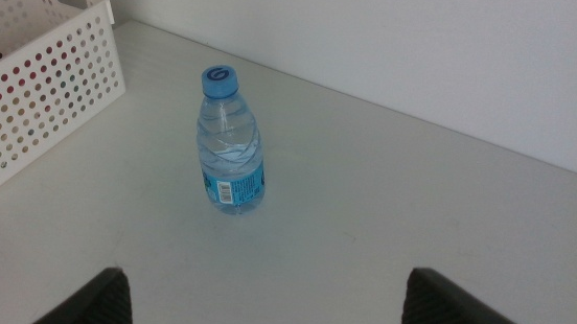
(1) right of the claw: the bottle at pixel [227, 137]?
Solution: No.
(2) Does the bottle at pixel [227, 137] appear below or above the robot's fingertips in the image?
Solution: Above.
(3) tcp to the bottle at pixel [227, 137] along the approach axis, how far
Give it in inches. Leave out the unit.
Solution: 12.9
